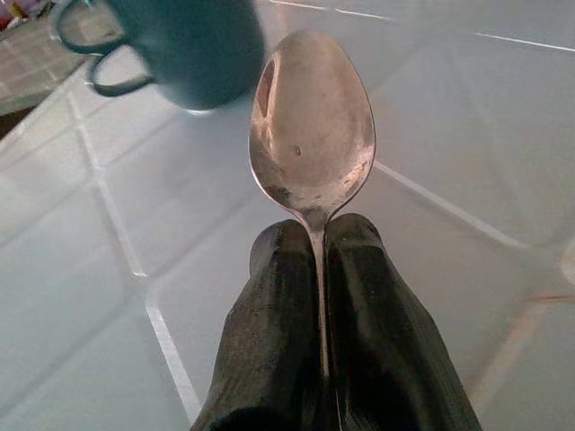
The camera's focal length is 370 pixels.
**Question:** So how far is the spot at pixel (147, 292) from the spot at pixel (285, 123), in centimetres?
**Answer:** Approx. 7.8 centimetres

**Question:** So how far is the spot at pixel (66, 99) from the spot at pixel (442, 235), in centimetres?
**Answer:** Approx. 33.7 centimetres

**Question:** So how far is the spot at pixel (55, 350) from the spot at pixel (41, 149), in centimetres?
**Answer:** Approx. 18.3 centimetres

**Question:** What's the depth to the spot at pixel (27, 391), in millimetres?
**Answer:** Approx. 123 millimetres

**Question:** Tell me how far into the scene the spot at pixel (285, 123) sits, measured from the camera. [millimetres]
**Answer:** Approx. 120 millimetres

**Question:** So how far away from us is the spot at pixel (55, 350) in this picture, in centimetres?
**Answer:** Approx. 13.0 centimetres

